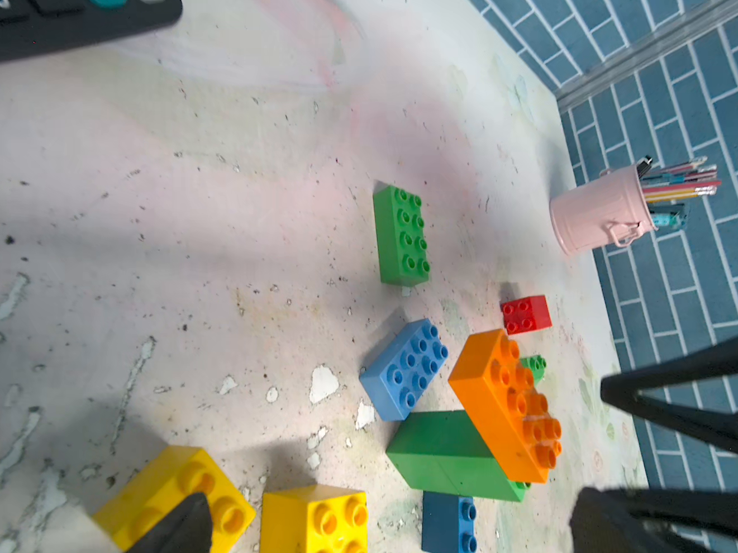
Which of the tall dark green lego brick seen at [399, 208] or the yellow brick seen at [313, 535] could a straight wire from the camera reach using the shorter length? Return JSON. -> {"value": "the yellow brick"}
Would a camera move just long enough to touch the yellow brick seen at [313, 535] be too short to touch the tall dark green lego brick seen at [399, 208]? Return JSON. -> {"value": "yes"}
